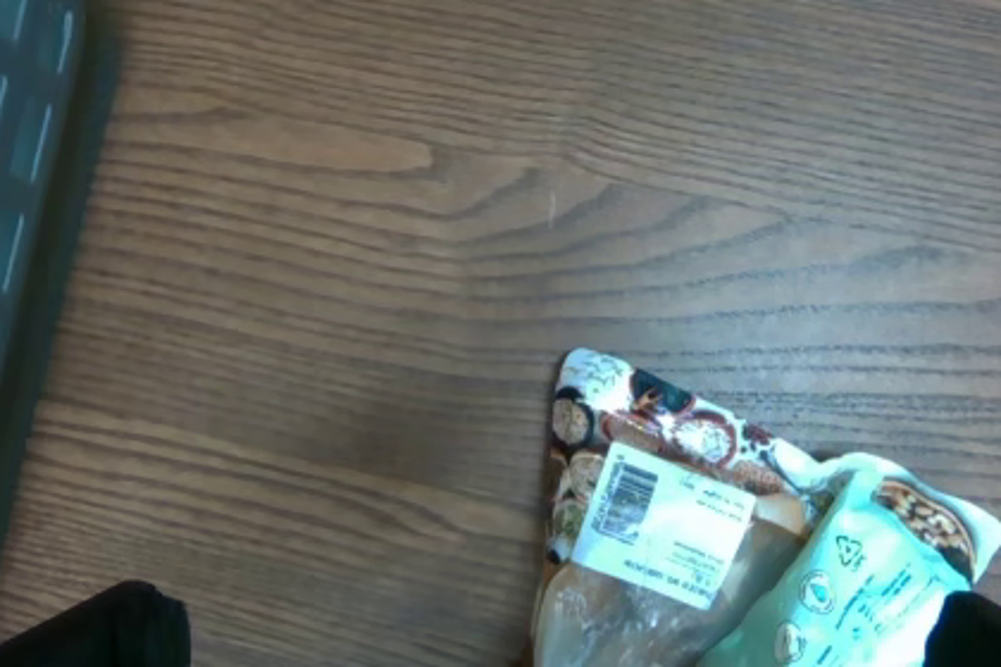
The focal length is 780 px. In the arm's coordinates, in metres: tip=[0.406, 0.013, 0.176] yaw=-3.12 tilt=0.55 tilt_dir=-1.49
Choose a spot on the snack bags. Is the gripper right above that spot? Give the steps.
Snack bags: at (737, 615)
Going straight down, the gripper lands at: (563, 506)
Gap right in the image: about 0.054 m
Gap up in the image: about -0.033 m
Image right, in the arm's axes = (cos(yaw), sin(yaw)) = (cos(-3.12), sin(-3.12)) = (-1.000, -0.022)
Image up, in the arm's axes = (-sin(yaw), cos(yaw)) = (0.022, -1.000)
Move = gap right * image right + gap up * image up = 0.054 * (-1.000, -0.022) + (-0.033) * (0.022, -1.000) = (-0.055, 0.032) m
New position = tip + move = (0.406, 0.013) + (-0.055, 0.032) = (0.351, 0.045) m
Length of the move = sqrt((-0.055)^2 + 0.032^2) = 0.064 m
Lined up (within 0.02 m)? 0.064 >= 0.02, so no
